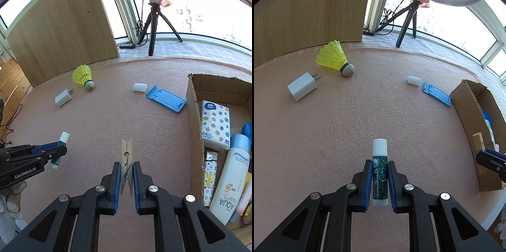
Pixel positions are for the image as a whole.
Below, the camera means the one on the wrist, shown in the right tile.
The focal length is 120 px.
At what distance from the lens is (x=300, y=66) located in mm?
209

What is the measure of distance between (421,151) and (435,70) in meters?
0.258

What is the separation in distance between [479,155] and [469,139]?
0.362 ft

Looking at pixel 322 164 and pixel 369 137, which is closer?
pixel 322 164

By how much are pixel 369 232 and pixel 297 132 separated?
0.178 m

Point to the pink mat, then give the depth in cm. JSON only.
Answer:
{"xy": [340, 126], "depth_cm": 17.0}

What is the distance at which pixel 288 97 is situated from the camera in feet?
0.560

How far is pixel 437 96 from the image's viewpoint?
0.789 ft

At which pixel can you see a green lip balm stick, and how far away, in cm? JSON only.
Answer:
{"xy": [379, 170], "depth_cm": 10.9}

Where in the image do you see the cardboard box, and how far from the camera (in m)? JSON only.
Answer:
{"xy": [464, 108], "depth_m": 0.215}

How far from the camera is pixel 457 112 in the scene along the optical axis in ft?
0.785

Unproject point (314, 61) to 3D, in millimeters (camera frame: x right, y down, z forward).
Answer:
(-155, -156, 222)

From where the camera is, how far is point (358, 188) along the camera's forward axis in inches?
3.01

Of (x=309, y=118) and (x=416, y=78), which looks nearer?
(x=309, y=118)

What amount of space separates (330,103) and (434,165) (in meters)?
0.200

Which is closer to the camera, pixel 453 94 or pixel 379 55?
pixel 453 94

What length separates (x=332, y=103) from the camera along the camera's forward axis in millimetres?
184

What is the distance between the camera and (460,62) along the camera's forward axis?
16.76 inches

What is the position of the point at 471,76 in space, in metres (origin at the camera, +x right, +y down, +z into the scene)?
(0.411, -0.230, 0.385)

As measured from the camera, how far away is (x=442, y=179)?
16.5 centimetres
